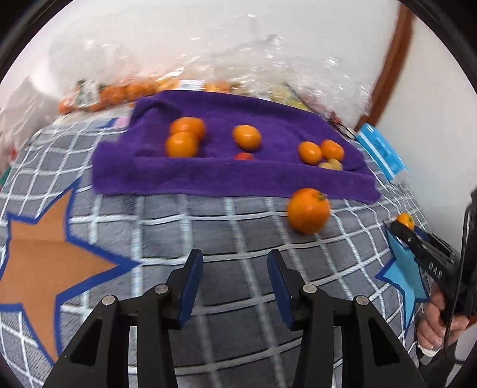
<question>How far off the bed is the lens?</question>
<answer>123 mm</answer>
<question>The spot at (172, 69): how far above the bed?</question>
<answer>73 mm</answer>
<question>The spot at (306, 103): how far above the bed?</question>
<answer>61 mm</answer>
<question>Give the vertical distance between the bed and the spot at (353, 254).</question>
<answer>0 mm</answer>
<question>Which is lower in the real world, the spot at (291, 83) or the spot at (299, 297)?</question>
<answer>the spot at (299, 297)</answer>
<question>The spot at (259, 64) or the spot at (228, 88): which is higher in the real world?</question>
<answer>the spot at (259, 64)</answer>
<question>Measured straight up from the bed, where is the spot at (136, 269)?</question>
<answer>0 mm</answer>
